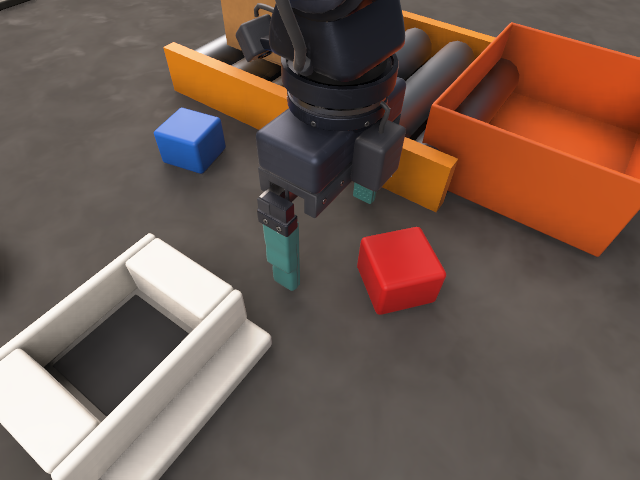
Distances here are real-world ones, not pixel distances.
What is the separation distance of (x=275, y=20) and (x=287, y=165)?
77 millimetres

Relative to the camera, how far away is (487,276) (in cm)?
36.1

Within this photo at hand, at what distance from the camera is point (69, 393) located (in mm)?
256

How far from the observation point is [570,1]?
0.748 meters

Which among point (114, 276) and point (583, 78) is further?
point (583, 78)

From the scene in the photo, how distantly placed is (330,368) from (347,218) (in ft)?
0.488

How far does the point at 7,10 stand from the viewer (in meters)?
0.673

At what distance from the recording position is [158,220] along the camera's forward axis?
0.394 meters

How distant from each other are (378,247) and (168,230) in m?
0.193

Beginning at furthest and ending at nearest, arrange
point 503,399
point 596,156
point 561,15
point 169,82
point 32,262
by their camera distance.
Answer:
point 561,15, point 169,82, point 596,156, point 32,262, point 503,399

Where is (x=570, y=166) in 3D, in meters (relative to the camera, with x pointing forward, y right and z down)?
(0.334, 0.197, -0.058)

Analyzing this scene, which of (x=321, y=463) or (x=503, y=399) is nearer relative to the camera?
(x=321, y=463)

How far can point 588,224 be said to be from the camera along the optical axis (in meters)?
0.355

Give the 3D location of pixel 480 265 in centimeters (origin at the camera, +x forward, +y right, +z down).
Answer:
(36.9, 13.9, 2.2)

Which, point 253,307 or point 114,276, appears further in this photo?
point 253,307

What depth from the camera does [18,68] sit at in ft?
1.840

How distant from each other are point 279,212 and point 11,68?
52.5 centimetres

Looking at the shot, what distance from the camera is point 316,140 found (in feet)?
0.814

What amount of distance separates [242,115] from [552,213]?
337 mm

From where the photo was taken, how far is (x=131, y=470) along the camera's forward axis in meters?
0.248

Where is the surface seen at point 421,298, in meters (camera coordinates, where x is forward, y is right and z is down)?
(0.329, 0.079, 0.045)

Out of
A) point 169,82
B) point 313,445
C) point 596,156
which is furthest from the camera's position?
point 169,82

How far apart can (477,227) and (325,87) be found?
0.232 meters
